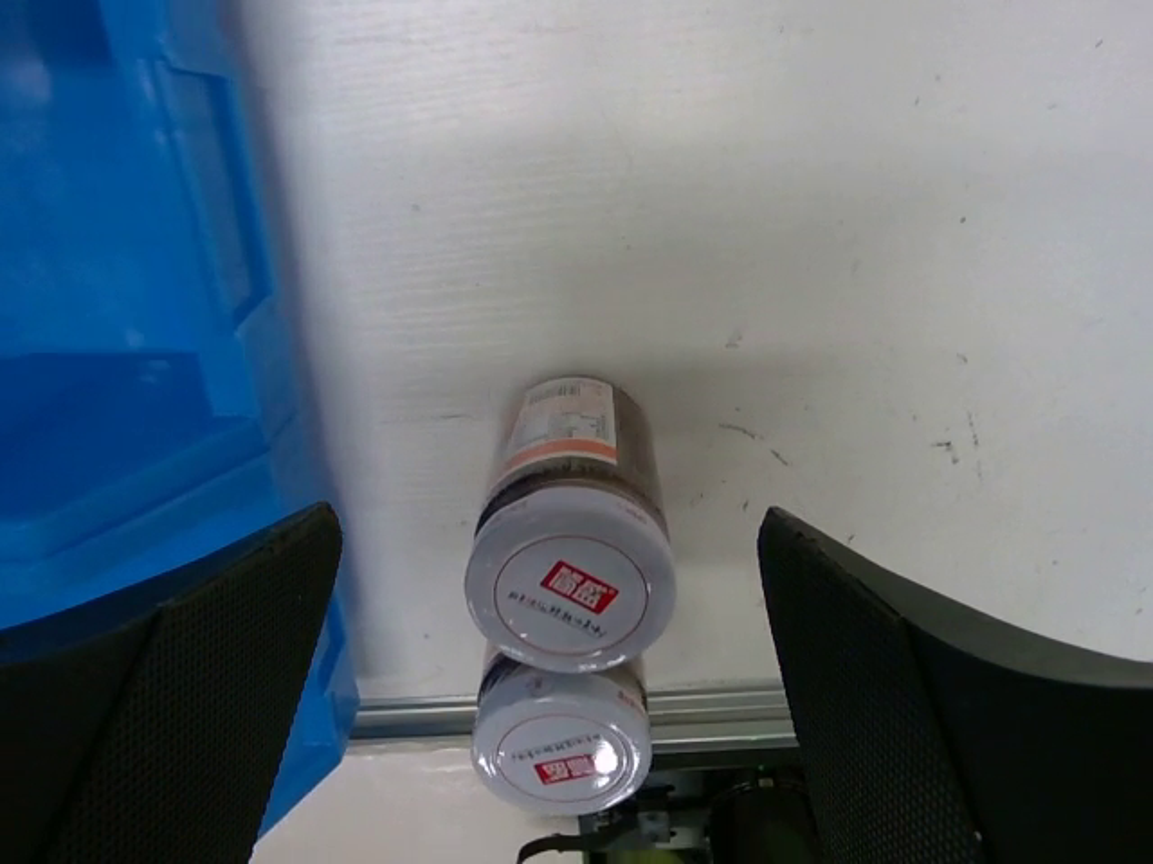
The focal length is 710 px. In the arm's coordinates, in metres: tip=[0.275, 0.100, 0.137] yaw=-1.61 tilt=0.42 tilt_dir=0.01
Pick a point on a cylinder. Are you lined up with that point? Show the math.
Cylinder: pixel (570, 585)
Going straight down, the gripper lands at: (568, 329)
Offset right in the picture ≈ 0.004 m
Offset up in the picture ≈ -0.045 m
Picture right, in the arm's axes = (cos(yaw), sin(yaw)) = (cos(-1.61), sin(-1.61)) = (-0.039, -0.999)
Picture up, in the arm's axes = (-sin(yaw), cos(yaw)) = (0.999, -0.039)
Move = offset right · picture right + offset up · picture up = 0.004 · (-0.039, -0.999) + (-0.045) · (0.999, -0.039) = (-0.045, -0.002) m
New position = tip + move = (0.275, 0.100) + (-0.045, -0.002) = (0.230, 0.098) m
Length of the move = √((-0.045)² + (-0.002)²) = 0.045 m
Lined up (within 0.02 m)? 0.045 ≥ 0.02, so no
